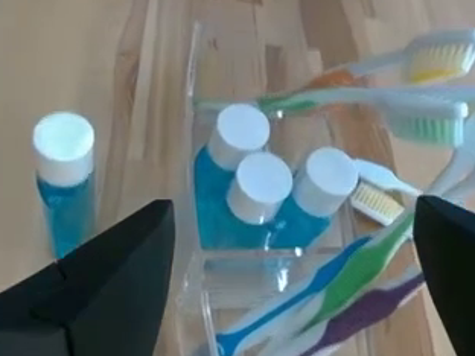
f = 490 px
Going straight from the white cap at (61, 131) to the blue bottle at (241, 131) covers 6.9 centimeters.
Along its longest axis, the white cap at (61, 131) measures 2.9 centimeters.
